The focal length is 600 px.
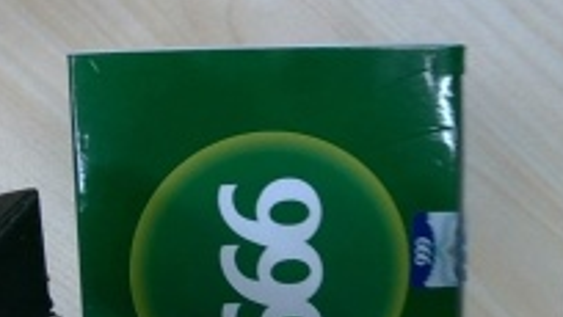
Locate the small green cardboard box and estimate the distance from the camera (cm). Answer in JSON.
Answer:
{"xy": [266, 260], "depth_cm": 11.4}

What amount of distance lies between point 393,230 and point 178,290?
0.043 meters

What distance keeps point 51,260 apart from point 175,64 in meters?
0.104

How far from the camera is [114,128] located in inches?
4.34

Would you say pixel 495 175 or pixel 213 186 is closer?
pixel 213 186

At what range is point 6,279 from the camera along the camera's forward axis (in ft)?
0.260

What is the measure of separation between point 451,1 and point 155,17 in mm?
93

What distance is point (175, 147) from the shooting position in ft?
0.366

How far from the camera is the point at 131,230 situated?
4.39 inches

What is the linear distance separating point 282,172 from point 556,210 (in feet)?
0.417

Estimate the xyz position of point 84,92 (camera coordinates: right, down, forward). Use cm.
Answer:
(-3.6, -1.2, 10.9)

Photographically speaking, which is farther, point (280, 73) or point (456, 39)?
point (456, 39)

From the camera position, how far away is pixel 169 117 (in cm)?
11.1

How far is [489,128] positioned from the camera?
0.198 m

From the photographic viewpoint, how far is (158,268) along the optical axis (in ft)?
0.369

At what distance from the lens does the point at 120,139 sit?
110 mm

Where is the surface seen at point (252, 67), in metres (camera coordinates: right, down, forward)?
(-0.006, -0.017, 0.112)

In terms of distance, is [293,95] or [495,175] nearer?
[293,95]
